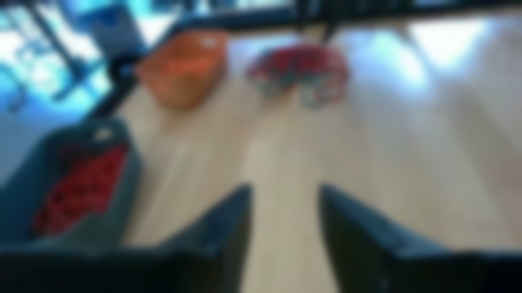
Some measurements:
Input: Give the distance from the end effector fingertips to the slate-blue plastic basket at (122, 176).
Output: 21.9 centimeters
